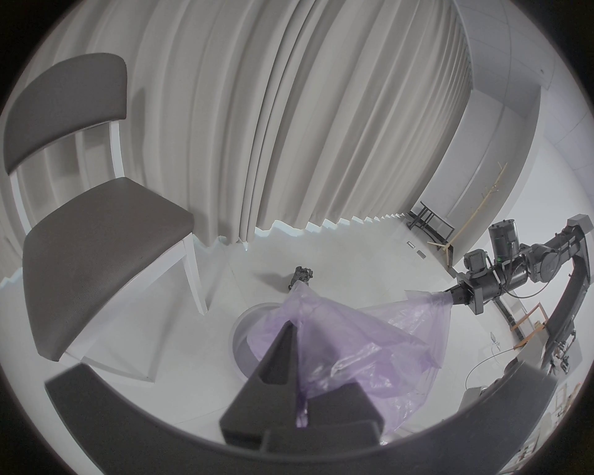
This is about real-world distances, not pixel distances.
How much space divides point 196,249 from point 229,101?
0.70 m

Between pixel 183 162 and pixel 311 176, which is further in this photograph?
pixel 311 176

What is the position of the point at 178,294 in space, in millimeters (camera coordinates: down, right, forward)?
(231, -489, 545)

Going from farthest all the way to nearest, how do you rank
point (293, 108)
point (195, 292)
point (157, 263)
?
point (293, 108), point (195, 292), point (157, 263)

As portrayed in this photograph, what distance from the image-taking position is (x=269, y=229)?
998 millimetres

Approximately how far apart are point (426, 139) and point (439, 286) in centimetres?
155.1

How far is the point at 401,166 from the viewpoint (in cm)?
132.8

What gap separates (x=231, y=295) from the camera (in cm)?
63.4

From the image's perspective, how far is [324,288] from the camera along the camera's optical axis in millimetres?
819

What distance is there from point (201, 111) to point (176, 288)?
693 millimetres

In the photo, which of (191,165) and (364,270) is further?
(364,270)

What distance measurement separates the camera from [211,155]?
493 millimetres

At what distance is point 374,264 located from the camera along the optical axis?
1127 mm

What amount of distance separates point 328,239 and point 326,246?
91mm

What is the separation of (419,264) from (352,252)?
897 mm

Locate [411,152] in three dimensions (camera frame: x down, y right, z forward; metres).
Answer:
(-0.840, 1.124, 1.234)

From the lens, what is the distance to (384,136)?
3.194ft

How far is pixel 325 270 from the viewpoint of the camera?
930 millimetres

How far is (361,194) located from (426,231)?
6.872 feet

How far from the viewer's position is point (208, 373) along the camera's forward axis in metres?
0.38

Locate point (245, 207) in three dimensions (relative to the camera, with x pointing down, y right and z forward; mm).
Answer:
(-145, -242, 726)

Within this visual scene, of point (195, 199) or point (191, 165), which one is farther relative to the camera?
point (195, 199)

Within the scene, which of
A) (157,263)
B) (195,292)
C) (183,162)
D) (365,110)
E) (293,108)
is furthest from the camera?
(365,110)
